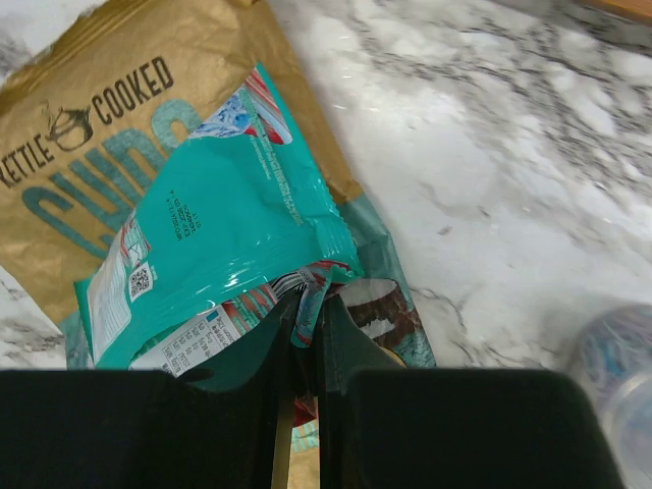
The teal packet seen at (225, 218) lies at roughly 17 cm from the camera.
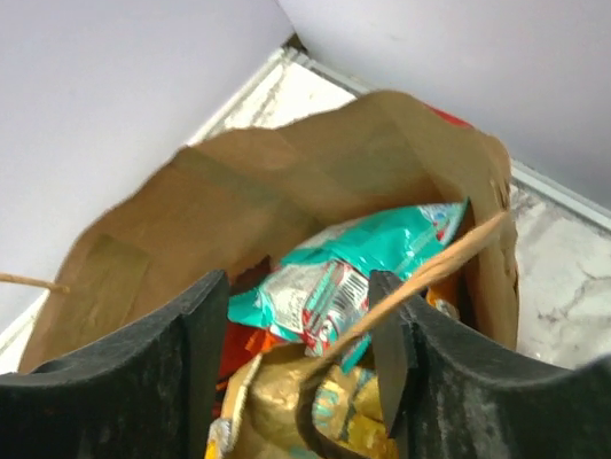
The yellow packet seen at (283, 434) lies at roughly 22 cm from the camera.
